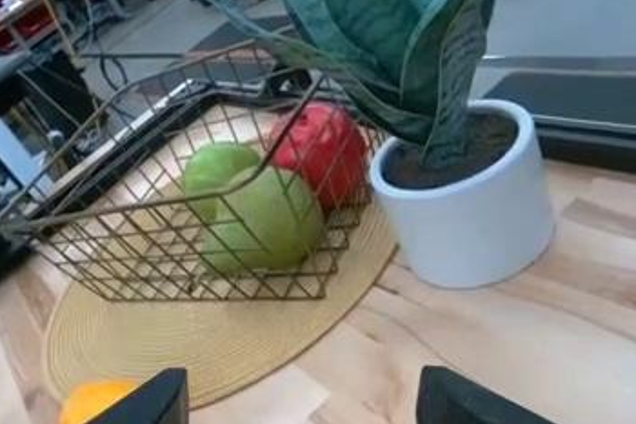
(1) Which word wrongly describes where the red apple is relative to the orange fruit at (88,399), left or right?
[A] left
[B] right
Solution: [A] left
(2) Turn this picture through a full turn: is the orange fruit at (88,399) then on the left or right of it?
[A] right
[B] left
Solution: [B] left
(3) If a waterline drawn on the image rose steadily from its bottom edge, which of the red apple or the orange fruit at (88,399) would it reach last?
[A] the red apple
[B] the orange fruit
Solution: [A] the red apple
